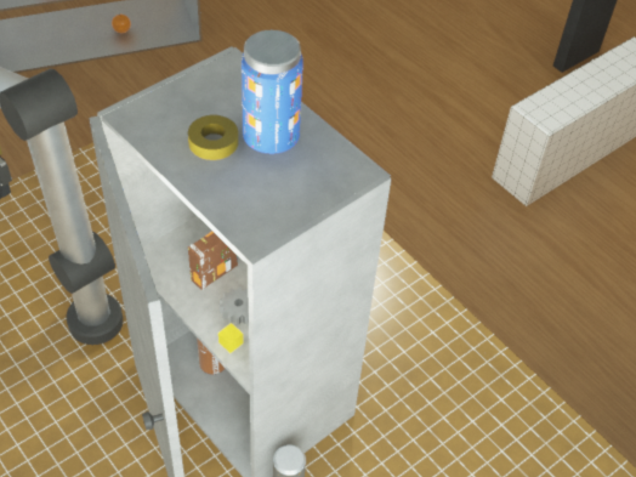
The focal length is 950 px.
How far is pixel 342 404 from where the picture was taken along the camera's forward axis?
1675 mm

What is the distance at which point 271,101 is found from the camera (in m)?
1.205

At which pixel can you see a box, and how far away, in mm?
[210, 260], 1482 mm

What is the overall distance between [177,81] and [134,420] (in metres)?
0.670

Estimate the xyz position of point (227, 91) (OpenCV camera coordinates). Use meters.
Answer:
(-0.129, -0.209, 1.360)

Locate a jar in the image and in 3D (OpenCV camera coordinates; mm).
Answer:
(271, 91), at (-58, -184, 1193)

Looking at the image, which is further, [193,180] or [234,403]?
[234,403]

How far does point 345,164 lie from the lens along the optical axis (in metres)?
1.278

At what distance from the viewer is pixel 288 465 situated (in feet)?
5.028

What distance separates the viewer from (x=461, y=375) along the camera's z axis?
5.953 ft

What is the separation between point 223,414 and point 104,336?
0.280m

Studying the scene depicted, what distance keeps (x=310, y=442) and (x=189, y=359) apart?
28.8 cm

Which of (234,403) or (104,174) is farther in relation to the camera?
(234,403)

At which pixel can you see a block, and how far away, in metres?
(231,338), 1.430 metres

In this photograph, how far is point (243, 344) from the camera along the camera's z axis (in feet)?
4.778

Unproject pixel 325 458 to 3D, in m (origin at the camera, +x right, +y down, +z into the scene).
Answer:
(0.014, 0.391, 1.690)

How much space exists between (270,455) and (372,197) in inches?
21.80

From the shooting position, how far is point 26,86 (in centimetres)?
140.9

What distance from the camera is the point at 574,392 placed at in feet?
8.725

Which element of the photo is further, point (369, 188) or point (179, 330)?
point (179, 330)
